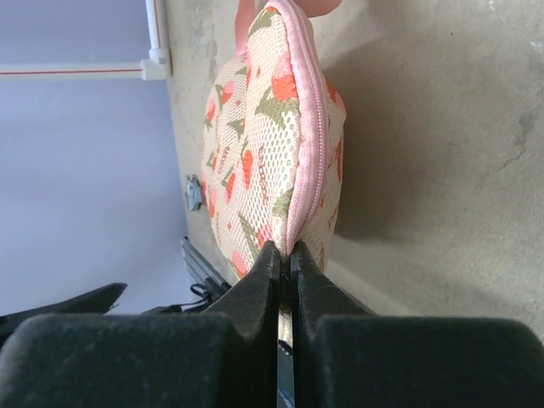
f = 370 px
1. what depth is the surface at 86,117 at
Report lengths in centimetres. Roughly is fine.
70
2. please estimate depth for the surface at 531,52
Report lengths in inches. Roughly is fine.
5
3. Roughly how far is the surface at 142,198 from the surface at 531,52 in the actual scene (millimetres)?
727
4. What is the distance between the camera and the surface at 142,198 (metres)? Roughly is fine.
0.76
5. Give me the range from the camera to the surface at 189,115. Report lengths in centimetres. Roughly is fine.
60
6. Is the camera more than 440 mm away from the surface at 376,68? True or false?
False.
